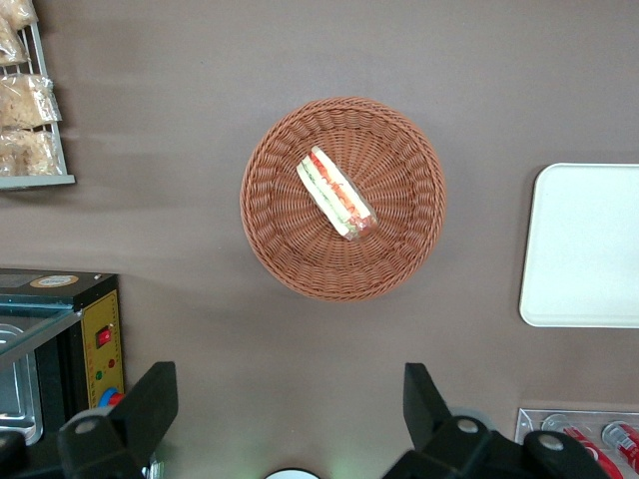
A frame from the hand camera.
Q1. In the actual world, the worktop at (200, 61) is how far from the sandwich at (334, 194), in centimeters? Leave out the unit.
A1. 29.2

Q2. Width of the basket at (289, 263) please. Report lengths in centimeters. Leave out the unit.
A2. 29.3

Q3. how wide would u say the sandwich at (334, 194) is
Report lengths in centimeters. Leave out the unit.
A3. 5.2

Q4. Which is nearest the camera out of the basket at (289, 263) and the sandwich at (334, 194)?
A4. sandwich

